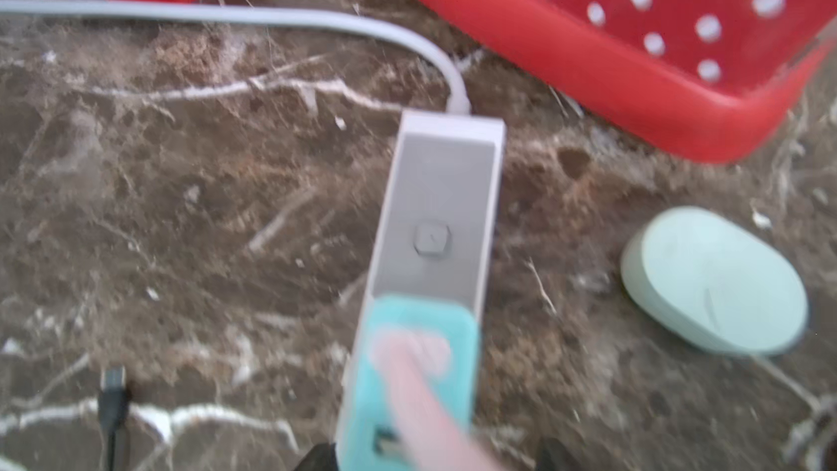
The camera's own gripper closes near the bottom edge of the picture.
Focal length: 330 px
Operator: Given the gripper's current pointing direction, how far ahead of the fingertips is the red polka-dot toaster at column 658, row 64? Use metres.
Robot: The approach depth from the fingertips to the red polka-dot toaster at column 658, row 64 is about 0.085 metres.
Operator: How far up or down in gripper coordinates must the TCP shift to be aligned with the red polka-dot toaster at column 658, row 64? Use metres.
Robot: The up/down offset of the red polka-dot toaster at column 658, row 64 from the tool axis, in the gripper frame, is 0.096 metres up.
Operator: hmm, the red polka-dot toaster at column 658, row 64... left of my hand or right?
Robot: To center on the red polka-dot toaster at column 658, row 64, the arm must translate right.
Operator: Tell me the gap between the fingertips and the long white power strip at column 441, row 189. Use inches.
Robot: The long white power strip at column 441, row 189 lies roughly 3.4 inches from the fingertips.
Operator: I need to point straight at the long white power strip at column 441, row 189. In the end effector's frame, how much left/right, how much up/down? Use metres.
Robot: The in-plane displacement from the gripper axis to the long white power strip at column 441, row 189 amounts to 0.001 metres to the right and 0.055 metres up.
